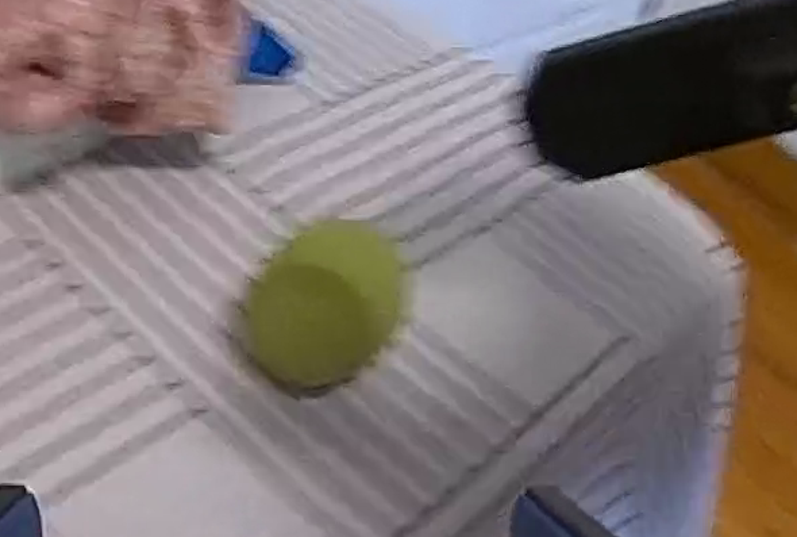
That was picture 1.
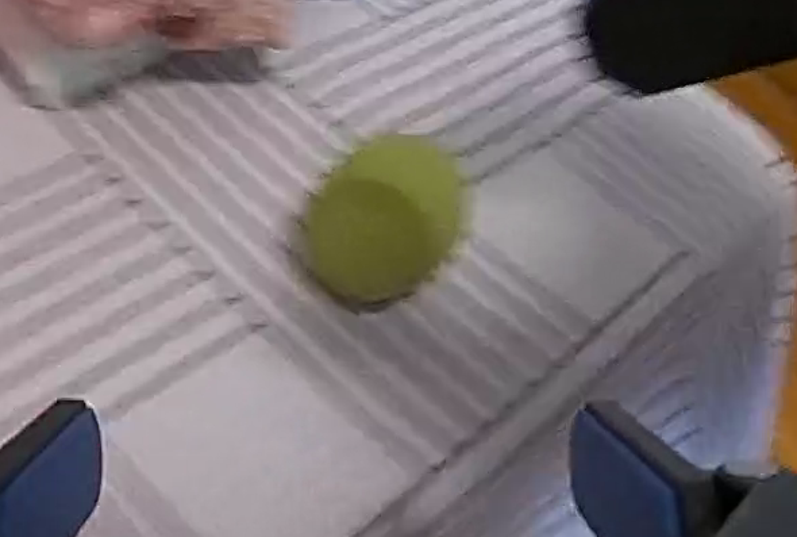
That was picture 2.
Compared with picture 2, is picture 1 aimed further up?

yes

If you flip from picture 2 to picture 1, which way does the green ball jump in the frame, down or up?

down

